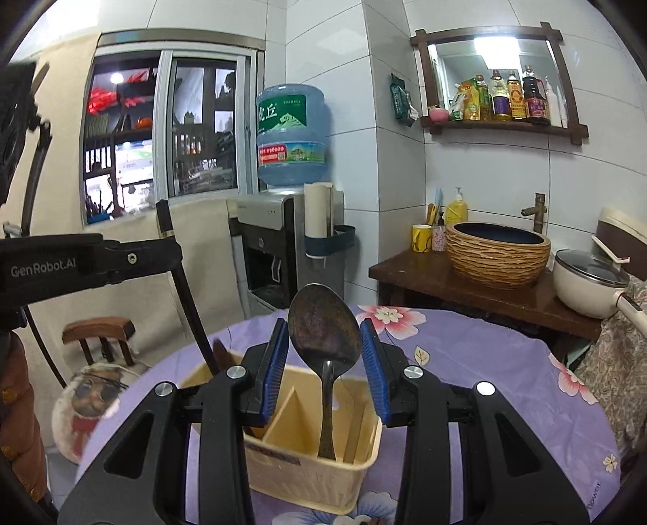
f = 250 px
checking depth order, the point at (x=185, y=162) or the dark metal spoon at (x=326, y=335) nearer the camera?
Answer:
the dark metal spoon at (x=326, y=335)
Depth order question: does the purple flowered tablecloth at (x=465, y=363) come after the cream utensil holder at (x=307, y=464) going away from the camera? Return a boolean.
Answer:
true
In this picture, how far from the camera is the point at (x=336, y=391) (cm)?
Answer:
16.1 cm
